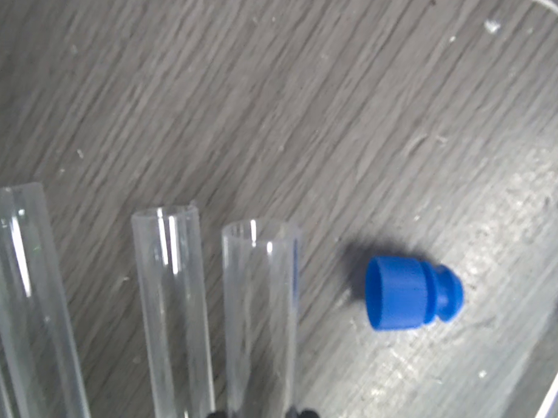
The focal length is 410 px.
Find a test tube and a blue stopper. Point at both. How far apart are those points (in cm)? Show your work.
Test tube: at (165, 228), depth ≈ 10.3 cm
Blue stopper: at (411, 291), depth ≈ 9.1 cm
Offset in the image plane ≈ 5.9 cm
Depth offset = 10.3 - 9.1 = 1.2 cm
Straight-line distance = √(offset in the image plane² + depth offset²) = √(5.9² + 1.2²) = 6.0 cm
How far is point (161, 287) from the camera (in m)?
0.10
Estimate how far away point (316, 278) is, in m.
0.10
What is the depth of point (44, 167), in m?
0.10
